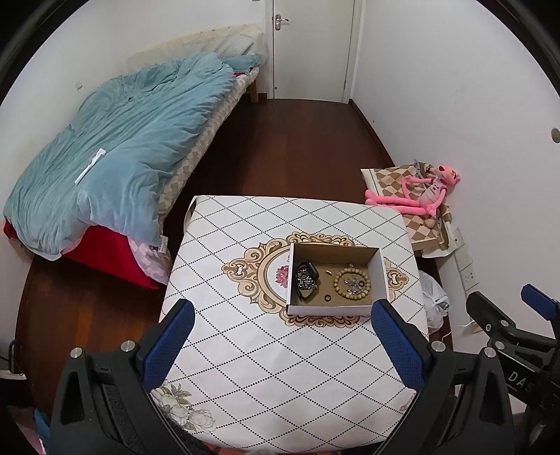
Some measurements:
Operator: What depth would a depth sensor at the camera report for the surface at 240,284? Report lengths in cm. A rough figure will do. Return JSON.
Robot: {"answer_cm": 43}
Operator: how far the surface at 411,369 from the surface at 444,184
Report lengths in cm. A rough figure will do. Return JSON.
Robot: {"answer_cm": 97}
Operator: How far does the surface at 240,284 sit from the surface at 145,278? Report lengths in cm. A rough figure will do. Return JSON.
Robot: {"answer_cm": 41}
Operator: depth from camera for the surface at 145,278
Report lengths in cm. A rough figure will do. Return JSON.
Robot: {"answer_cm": 60}
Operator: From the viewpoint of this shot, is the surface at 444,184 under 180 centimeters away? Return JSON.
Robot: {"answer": true}
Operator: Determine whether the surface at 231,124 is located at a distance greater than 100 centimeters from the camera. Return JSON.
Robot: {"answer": true}
